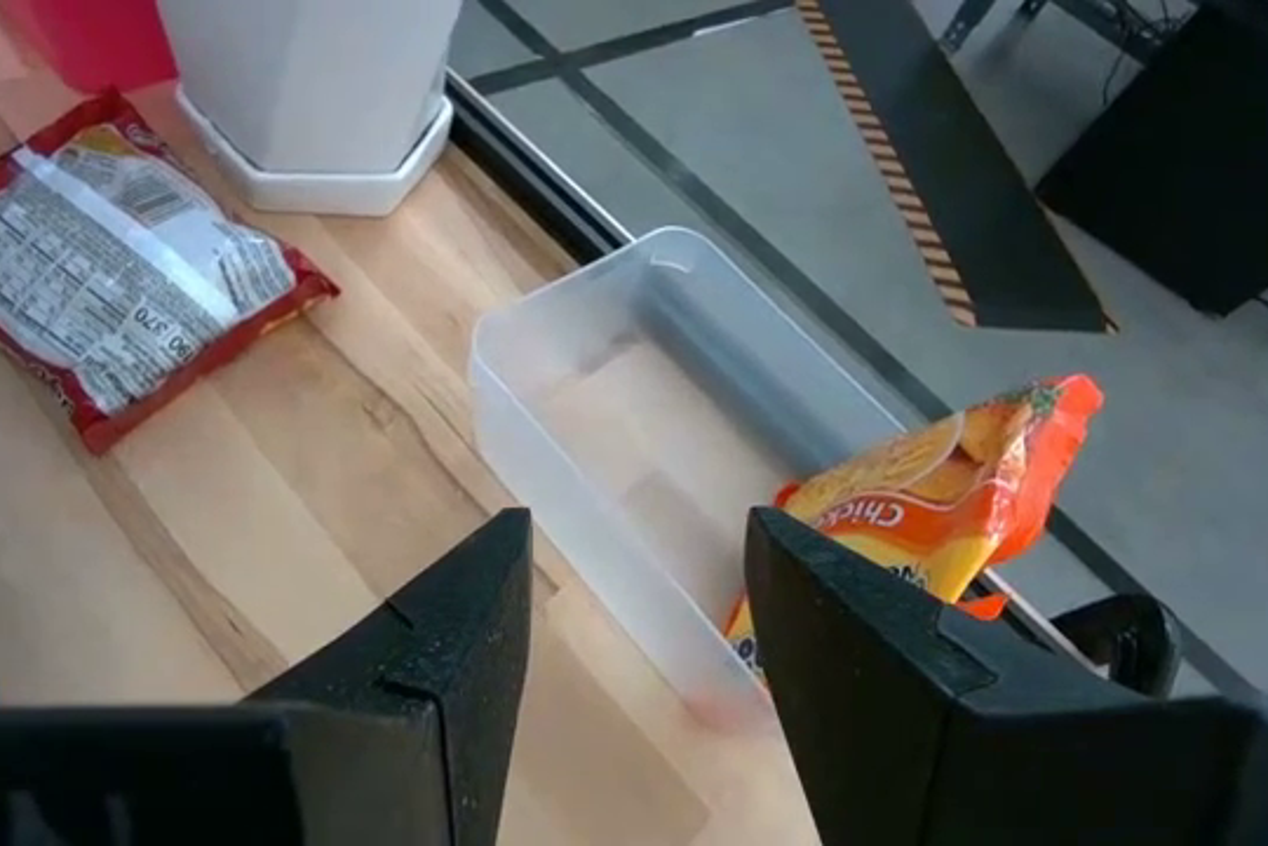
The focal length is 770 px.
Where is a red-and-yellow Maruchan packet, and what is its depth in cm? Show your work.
Location: (81, 254)
Opposite edges: (22, 366), (192, 180)
Apparent size = sqrt((192 - 22)^2 + (366 - 180)^2) = 252 px
Actual size ≈ 9.9 cm
Depth = focal length * actual size / apparent size = 770 * 9.9 / 252 = 30.2 cm
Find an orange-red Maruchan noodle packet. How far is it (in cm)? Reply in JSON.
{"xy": [935, 501], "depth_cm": 24.6}
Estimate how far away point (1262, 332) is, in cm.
207.8
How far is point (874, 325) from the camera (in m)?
1.71
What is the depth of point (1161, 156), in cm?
189.8
